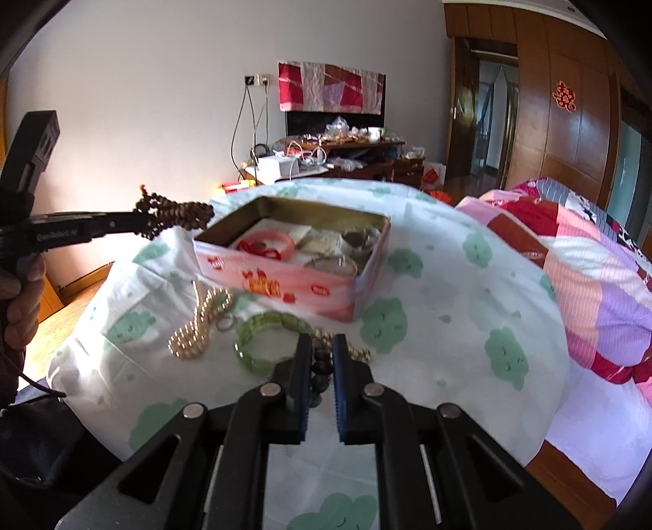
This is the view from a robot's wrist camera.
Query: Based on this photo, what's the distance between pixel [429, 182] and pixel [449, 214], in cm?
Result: 239.2 centimeters
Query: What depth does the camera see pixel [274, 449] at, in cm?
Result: 12.3 centimeters
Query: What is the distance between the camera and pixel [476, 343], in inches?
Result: 7.2 inches
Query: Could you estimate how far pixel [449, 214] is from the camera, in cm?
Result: 38.4 centimeters
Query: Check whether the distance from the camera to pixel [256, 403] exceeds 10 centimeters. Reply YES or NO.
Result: NO
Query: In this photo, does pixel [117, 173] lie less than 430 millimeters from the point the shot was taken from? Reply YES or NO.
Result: NO
